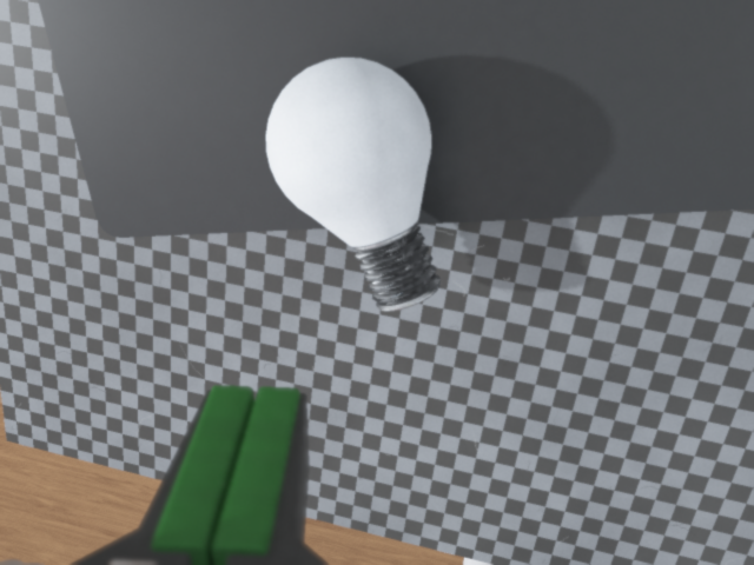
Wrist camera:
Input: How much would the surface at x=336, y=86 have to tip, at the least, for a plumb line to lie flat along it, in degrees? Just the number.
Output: 41
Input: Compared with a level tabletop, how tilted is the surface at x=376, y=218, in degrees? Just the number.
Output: 33
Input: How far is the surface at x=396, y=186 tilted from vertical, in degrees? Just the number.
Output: 40
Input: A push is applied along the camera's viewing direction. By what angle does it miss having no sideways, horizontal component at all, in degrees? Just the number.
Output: 26
